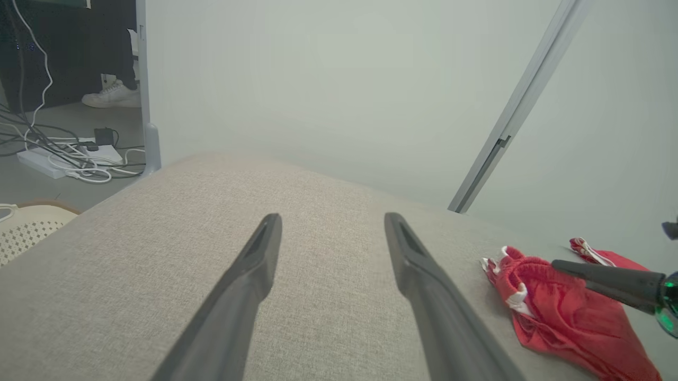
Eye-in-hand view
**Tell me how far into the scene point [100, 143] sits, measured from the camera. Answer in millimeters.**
About 1072 mm.

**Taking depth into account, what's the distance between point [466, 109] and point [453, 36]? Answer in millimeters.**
About 182 mm.

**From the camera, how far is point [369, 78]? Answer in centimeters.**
About 66.6 cm.

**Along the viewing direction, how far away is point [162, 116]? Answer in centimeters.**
About 76.6 cm.

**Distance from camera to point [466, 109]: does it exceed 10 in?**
Yep.

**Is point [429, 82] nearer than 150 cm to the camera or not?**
Yep.

